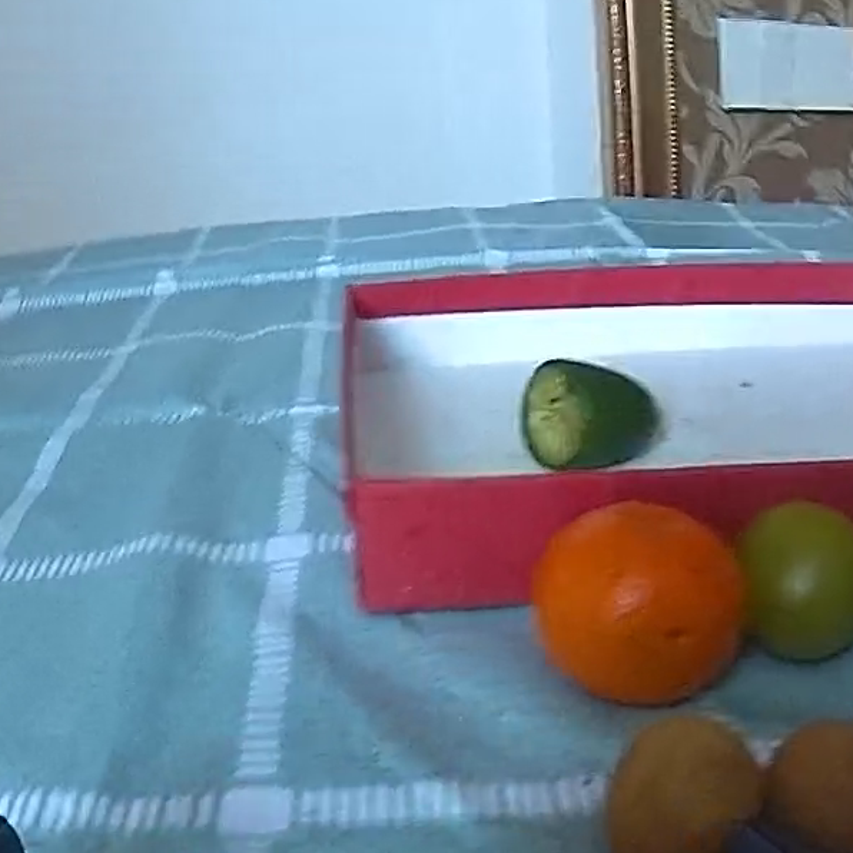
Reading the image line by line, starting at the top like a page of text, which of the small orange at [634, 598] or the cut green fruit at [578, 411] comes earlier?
the cut green fruit
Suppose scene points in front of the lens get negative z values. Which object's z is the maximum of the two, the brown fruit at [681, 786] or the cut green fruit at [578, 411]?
the brown fruit
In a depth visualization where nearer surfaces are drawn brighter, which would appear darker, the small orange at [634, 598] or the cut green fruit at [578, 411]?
the cut green fruit
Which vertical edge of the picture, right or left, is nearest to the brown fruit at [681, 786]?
right
